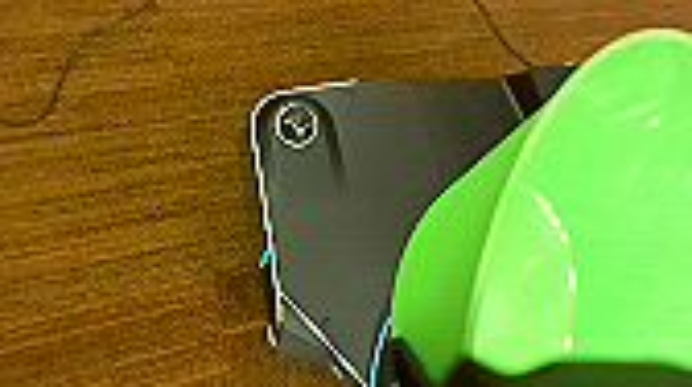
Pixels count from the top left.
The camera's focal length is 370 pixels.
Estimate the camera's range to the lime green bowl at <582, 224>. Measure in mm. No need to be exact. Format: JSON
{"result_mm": 172}

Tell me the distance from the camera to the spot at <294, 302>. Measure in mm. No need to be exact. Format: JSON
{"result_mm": 413}

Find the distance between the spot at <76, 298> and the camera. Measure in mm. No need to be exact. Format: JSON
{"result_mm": 653}

